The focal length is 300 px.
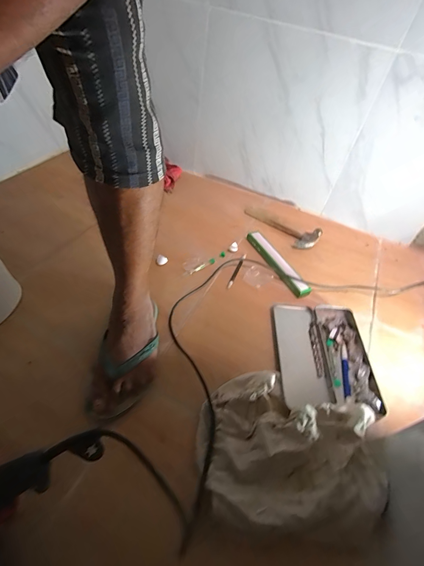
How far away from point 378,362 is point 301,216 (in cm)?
55.8

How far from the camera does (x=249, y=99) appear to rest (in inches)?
35.89

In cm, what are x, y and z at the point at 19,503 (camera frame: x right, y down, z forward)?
(-24.1, 27.7, 37.5)

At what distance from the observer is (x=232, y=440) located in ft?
1.650

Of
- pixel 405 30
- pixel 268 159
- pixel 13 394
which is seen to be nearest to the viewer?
pixel 13 394

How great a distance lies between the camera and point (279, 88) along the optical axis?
33.56 inches

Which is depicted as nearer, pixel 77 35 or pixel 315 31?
pixel 77 35

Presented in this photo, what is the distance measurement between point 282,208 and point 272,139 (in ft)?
0.755

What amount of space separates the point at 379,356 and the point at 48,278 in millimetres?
796

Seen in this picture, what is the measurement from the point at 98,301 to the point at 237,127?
0.710m

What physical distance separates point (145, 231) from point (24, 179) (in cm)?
82.0

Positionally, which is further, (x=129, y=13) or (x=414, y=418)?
(x=414, y=418)

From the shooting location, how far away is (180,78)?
0.951m

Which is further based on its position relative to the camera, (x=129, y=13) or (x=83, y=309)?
(x=83, y=309)

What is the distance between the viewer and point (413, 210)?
91.2 centimetres

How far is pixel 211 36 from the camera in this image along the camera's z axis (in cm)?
85.2

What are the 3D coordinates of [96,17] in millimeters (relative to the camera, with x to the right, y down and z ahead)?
(-104, -239, 270)

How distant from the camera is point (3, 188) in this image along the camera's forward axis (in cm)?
96.9

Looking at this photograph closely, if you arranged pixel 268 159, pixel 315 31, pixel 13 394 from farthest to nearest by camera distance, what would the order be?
pixel 268 159, pixel 315 31, pixel 13 394

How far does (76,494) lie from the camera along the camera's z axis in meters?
0.419

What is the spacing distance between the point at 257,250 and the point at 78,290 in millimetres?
489

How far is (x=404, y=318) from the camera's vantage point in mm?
766

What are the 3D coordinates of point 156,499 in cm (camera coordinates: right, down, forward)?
(-8.8, 34.2, 47.4)
